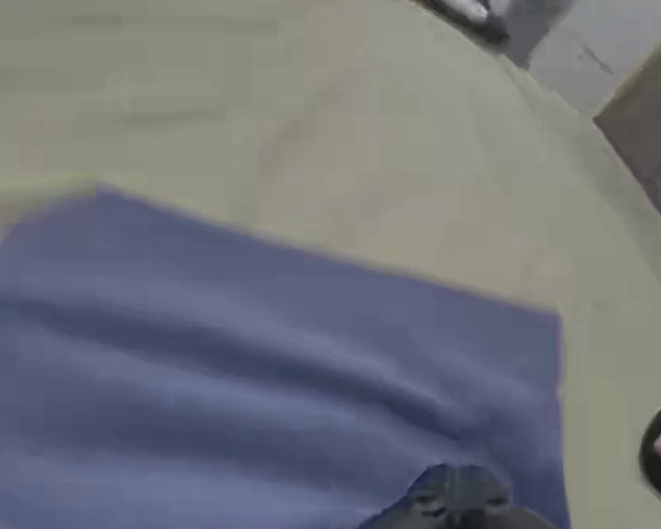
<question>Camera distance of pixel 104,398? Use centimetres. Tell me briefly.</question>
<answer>From where the picture was taken, pixel 104,398 is about 15 cm away.</answer>
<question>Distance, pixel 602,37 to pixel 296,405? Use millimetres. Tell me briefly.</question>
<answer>The actual distance between pixel 602,37 and pixel 296,405 is close to 3346 mm.</answer>
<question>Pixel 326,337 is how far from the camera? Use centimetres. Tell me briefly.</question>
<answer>Pixel 326,337 is at a depth of 20 cm.</answer>
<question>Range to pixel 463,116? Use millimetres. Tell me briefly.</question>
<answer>From the viewpoint of this photo, pixel 463,116 is 513 mm away.</answer>
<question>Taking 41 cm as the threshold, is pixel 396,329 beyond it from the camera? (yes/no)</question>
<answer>no</answer>
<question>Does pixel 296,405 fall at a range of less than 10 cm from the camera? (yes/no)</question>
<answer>no</answer>
